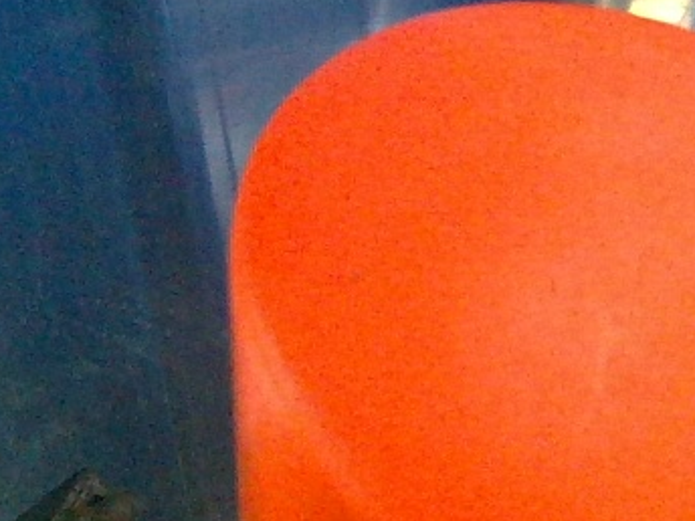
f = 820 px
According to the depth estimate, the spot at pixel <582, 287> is 50 millimetres from the camera.
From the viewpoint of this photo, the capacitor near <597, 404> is 45 millimetres away.
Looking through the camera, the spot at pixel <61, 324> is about 155 millimetres away.
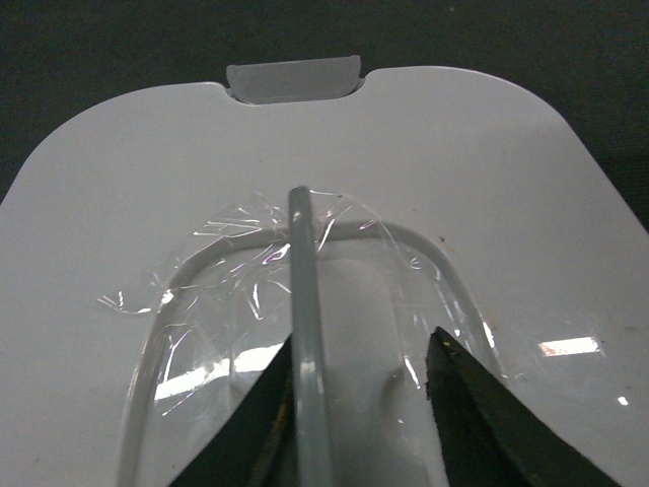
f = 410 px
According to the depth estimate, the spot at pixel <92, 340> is 120 millimetres from the camera.
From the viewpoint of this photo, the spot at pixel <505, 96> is 180 millimetres away.
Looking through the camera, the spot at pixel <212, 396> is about 109 millimetres away.
